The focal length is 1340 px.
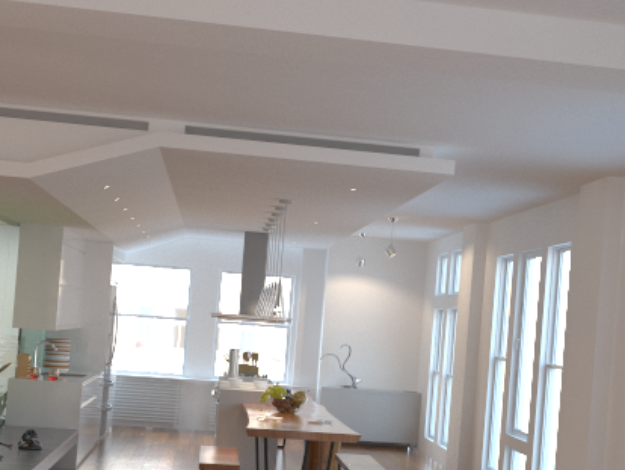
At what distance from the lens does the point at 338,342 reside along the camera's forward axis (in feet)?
57.8

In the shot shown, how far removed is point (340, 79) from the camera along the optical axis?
6445 millimetres

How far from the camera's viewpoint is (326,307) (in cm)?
1763

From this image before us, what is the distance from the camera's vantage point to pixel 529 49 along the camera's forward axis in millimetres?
5185

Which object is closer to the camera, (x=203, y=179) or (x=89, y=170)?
(x=89, y=170)

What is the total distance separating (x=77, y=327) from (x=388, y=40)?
415 inches

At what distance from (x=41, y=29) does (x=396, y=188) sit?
167 inches

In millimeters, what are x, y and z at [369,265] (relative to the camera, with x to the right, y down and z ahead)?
(750, 400, 17699)

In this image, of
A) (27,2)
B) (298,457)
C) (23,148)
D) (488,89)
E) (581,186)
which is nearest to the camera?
(27,2)

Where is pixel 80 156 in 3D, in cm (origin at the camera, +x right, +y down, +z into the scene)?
(-136, -46, 816)

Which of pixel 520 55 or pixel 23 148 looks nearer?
pixel 520 55

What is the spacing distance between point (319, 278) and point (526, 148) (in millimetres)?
10045

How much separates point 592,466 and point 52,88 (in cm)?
436

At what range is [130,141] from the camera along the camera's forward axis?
819 centimetres

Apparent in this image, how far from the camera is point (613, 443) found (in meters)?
8.86

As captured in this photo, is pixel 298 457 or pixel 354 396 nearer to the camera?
pixel 298 457

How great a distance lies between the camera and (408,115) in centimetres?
734

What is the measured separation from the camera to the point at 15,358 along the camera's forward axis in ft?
43.6

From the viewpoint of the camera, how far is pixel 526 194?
10.7m

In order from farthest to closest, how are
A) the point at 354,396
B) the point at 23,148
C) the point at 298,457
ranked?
1. the point at 354,396
2. the point at 298,457
3. the point at 23,148

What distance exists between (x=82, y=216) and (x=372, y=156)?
12.5 feet

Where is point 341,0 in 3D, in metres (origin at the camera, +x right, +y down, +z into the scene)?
(0.12, -0.88, 5.14)

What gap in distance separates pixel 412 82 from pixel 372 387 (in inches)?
456
